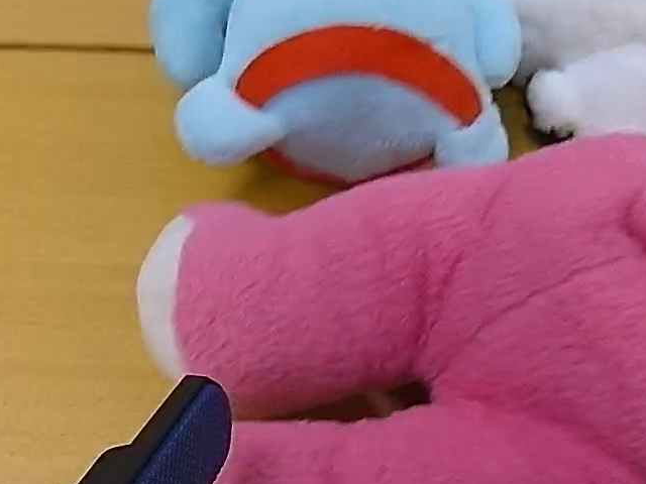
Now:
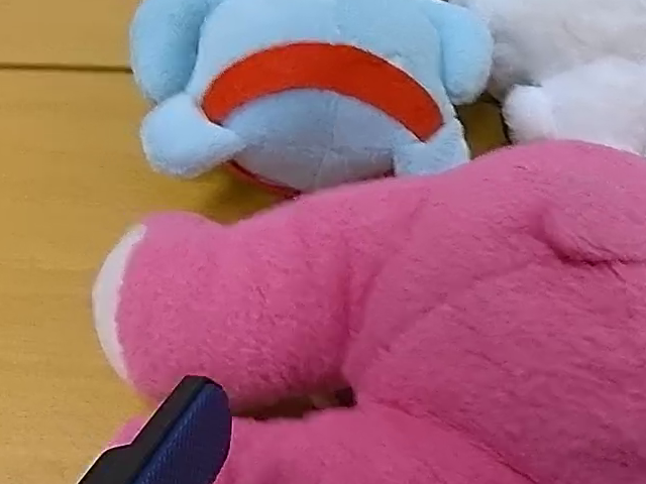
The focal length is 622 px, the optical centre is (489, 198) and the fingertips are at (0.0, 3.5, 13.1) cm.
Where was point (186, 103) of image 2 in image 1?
[220, 87]
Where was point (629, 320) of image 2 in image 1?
out of view
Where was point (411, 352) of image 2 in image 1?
[507, 347]
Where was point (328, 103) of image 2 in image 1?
[372, 88]
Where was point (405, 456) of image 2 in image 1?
[509, 452]
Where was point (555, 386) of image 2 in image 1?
out of view
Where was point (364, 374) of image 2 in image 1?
[448, 370]
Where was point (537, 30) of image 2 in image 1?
[562, 16]
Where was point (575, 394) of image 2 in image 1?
out of view
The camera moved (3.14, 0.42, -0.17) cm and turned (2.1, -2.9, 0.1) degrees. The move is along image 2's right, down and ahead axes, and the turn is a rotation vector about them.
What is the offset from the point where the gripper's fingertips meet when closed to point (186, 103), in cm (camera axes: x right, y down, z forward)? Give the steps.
In image 1: (220, 87)
Lens distortion: too large to triangulate
Depth ~ 23.0 cm
Right of the camera ~ -12.4 cm
Down from the camera ~ -3.9 cm
Offset = (right, down, depth) - fingertips = (-12.4, -3.9, 23.0) - (0.0, 3.5, 13.1) = (-12.4, -7.4, 9.9) cm
Is that point where the fingertips would close? no
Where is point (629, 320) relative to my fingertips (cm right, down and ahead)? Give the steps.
In image 1: out of view, so can't triangulate
Depth ~ 13.8 cm
Right of the camera = (x - centre x) * depth / focal length = (629 - 489) * 13.8 / 622 = 3.1 cm
Down from the camera = (y - centre y) * depth / focal length = (320 - 198) * 13.8 / 622 = 2.7 cm
Offset = (right, down, depth) - fingertips = (3.1, 2.7, 13.8) - (0.0, 3.5, 13.1) = (3.1, -0.8, 0.7) cm
Is that point where the fingertips would close? maybe
